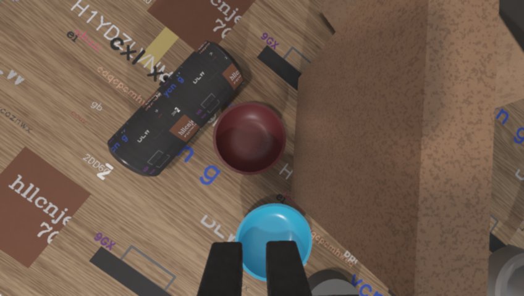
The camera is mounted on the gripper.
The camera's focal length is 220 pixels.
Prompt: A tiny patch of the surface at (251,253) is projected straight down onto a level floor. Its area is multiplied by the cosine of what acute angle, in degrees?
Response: about 45 deg

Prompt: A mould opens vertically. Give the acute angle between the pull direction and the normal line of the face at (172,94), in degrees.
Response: about 12 deg

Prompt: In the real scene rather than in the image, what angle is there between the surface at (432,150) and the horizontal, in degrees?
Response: about 0 deg

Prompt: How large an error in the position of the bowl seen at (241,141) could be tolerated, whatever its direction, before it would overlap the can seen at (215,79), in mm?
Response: about 5 mm

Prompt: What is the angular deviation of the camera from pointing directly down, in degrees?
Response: about 6 deg

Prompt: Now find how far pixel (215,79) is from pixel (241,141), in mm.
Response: about 74 mm

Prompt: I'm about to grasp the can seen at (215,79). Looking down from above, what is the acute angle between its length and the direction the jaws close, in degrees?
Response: about 48 deg

